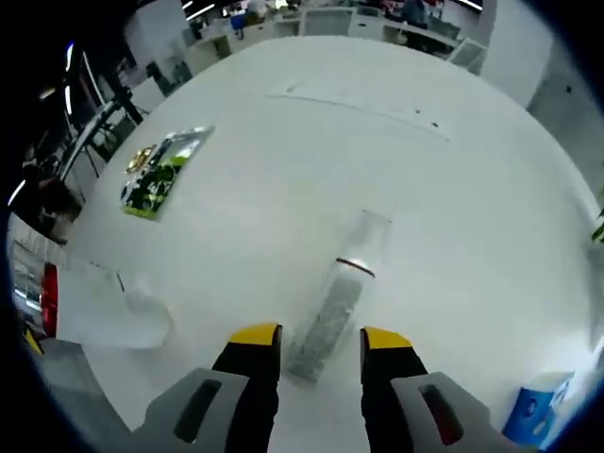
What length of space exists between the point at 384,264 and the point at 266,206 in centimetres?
11.2

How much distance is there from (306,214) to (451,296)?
14.2cm

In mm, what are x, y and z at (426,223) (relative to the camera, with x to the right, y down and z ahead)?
(98, -11, 155)

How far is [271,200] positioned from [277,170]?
0.118ft

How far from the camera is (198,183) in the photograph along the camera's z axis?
195mm

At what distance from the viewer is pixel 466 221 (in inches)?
6.00

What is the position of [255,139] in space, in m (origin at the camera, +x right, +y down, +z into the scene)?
(-0.071, -0.116, 0.213)

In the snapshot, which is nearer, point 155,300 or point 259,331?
point 259,331

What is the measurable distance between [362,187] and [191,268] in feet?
0.571

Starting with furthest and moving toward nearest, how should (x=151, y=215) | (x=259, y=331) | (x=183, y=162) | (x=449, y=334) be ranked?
(x=183, y=162)
(x=151, y=215)
(x=449, y=334)
(x=259, y=331)

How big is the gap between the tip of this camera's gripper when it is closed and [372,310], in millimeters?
31

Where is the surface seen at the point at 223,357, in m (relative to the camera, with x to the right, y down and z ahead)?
(-0.038, 0.051, 0.066)

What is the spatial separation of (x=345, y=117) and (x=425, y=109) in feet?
0.447

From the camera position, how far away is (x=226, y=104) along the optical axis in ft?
0.877

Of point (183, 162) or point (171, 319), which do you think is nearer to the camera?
point (171, 319)

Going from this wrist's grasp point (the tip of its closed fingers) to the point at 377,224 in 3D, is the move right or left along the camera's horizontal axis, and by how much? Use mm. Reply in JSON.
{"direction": "right", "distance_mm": 40}

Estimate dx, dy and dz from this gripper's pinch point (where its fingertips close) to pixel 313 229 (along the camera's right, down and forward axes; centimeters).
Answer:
(-1.1, -6.0, 3.3)

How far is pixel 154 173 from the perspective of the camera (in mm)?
214

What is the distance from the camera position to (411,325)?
12.5 centimetres

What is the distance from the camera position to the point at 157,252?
0.166m

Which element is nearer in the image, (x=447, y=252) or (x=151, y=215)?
(x=447, y=252)

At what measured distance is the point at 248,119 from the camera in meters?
0.234

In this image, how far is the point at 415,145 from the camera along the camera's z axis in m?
0.192

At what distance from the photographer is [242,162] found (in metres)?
0.199

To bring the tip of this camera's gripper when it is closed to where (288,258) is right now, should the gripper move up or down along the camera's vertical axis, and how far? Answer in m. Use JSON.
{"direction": "up", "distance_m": 0.038}

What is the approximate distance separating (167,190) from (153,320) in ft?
0.506

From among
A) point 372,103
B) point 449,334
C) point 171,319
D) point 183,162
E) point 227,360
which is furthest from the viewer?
point 372,103
